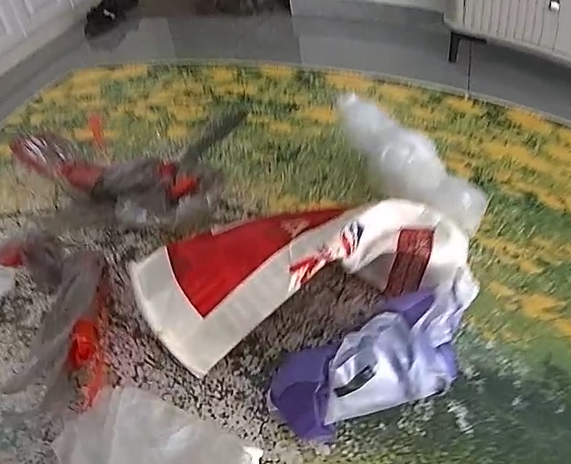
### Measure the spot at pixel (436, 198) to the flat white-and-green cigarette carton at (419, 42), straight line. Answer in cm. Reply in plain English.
I'd need a view that shows the flat white-and-green cigarette carton, and this one doesn't.

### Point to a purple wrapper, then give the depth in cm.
(374, 368), 13.9 centimeters

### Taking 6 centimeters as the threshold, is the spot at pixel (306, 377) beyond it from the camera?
yes

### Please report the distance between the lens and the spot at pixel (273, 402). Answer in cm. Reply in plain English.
Looks like 15.3 centimeters.

